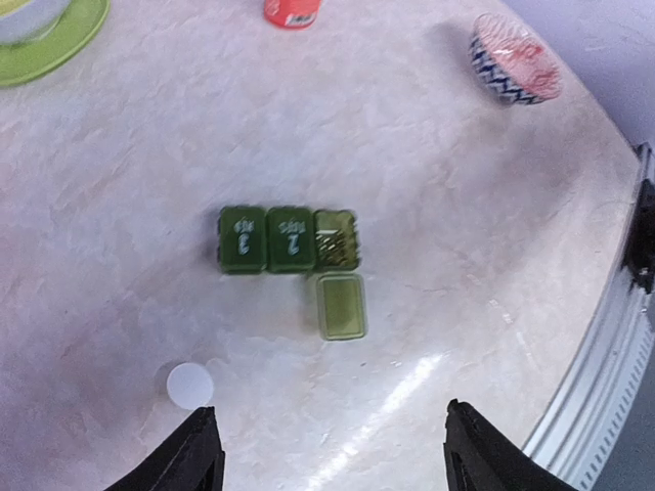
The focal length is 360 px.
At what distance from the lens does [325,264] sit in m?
0.226

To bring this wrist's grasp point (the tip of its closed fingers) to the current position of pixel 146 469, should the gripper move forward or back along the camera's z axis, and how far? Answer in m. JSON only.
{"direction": "back", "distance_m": 0.034}

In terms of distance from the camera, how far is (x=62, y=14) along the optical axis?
0.772ft

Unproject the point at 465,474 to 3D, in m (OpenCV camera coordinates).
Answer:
(0.036, 0.061, 0.078)

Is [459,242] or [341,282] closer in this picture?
[341,282]

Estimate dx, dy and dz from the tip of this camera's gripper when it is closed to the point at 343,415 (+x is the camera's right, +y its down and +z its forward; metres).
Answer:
(0.008, 0.061, 0.125)

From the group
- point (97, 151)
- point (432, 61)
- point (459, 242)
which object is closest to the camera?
point (97, 151)

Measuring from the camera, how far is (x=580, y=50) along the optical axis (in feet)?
1.499

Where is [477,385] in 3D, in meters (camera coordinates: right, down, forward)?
(0.114, 0.107, 0.248)

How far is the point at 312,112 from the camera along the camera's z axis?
27.9cm

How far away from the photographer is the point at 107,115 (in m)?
0.235

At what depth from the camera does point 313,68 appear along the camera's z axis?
294 mm

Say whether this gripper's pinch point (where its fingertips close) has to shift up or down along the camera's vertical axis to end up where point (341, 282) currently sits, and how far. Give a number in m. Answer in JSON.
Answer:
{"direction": "up", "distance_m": 0.028}

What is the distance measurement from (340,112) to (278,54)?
0.263ft

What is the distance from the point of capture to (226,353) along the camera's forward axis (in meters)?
0.213

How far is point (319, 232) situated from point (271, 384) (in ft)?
0.332

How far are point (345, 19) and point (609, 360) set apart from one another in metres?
0.456

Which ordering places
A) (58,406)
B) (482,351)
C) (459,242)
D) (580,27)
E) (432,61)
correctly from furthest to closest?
(580,27), (432,61), (459,242), (482,351), (58,406)

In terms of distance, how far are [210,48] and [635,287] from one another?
1.760 feet

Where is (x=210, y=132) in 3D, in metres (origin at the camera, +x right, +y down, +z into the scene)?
(-0.089, -0.085, 0.252)

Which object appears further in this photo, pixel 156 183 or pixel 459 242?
pixel 459 242

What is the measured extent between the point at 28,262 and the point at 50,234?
27mm

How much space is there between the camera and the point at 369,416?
0.223 meters

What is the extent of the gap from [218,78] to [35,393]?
0.904ft

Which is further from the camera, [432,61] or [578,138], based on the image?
[578,138]

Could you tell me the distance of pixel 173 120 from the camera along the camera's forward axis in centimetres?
24.8

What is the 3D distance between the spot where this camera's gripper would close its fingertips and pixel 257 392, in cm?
13.2
